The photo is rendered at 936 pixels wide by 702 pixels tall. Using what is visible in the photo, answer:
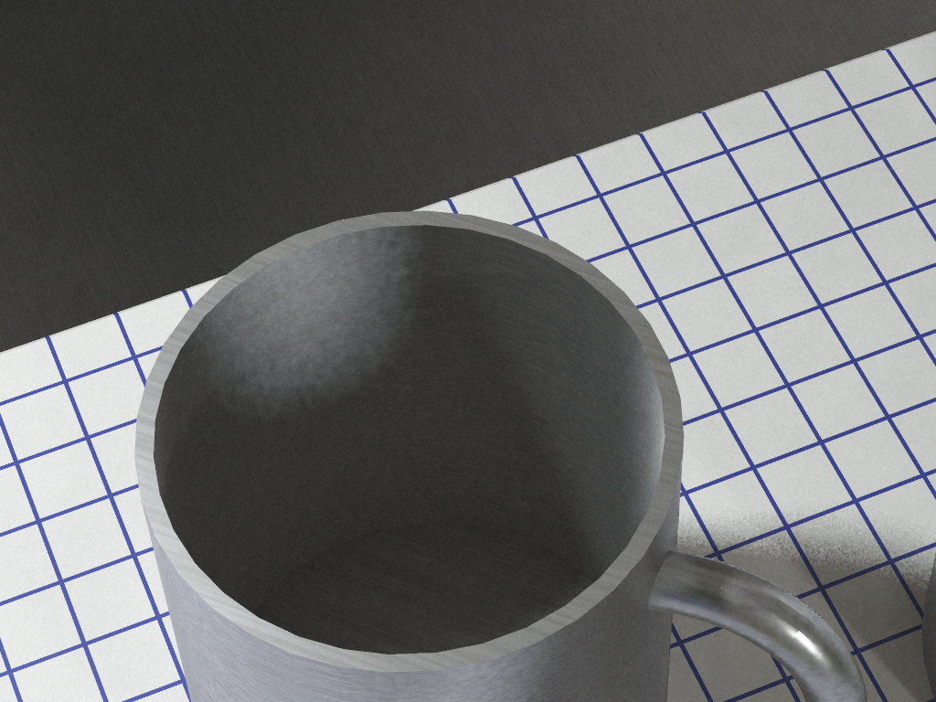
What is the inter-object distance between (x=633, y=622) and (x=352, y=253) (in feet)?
0.262

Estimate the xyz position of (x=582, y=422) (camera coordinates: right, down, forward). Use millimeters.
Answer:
(20, 13, 475)

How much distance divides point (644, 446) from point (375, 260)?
0.055m

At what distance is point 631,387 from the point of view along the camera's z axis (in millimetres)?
447

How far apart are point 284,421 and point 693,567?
92mm

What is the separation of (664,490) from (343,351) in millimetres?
80

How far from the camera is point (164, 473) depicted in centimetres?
43.6

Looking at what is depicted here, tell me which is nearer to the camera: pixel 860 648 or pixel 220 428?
pixel 220 428

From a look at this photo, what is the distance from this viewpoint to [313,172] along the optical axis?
1498 millimetres

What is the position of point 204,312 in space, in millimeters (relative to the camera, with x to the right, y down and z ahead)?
(-43, -6, 438)

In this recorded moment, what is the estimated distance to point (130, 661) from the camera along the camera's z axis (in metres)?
0.515

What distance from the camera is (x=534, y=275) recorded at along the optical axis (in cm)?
44.9

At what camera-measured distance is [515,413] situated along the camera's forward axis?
0.488 metres

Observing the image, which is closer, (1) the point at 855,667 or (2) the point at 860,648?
(1) the point at 855,667

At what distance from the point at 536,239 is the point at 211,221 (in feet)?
3.438

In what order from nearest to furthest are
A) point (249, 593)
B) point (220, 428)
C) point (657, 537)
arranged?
point (657, 537), point (220, 428), point (249, 593)

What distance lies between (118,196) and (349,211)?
0.426 ft

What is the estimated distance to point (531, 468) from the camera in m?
0.500

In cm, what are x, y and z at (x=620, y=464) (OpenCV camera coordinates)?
(2.7, 2.0, 47.1)

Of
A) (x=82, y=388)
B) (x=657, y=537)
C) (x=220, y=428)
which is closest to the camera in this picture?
(x=657, y=537)

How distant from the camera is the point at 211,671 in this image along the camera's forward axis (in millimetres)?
431

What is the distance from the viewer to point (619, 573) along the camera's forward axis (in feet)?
1.338

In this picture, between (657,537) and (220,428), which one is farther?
(220,428)
